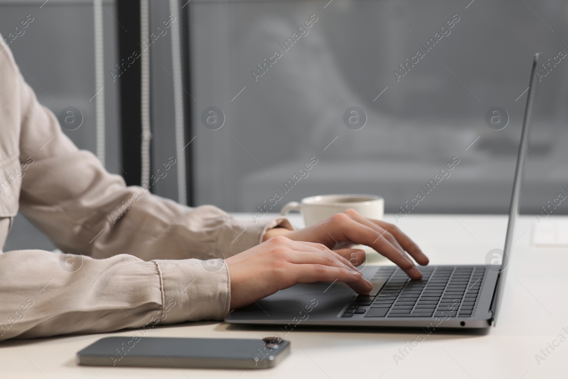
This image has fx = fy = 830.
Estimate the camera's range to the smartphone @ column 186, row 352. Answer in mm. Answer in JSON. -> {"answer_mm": 542}
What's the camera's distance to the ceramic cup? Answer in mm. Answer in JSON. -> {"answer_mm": 862}
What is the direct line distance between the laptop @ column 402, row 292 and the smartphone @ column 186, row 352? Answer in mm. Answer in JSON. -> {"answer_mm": 194}
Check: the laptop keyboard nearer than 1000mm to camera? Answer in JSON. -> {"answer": true}
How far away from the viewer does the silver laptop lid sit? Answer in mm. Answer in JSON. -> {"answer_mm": 660}
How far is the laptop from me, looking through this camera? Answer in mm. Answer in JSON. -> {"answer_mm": 653}
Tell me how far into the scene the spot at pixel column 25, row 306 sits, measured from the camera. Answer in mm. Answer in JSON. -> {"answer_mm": 581}
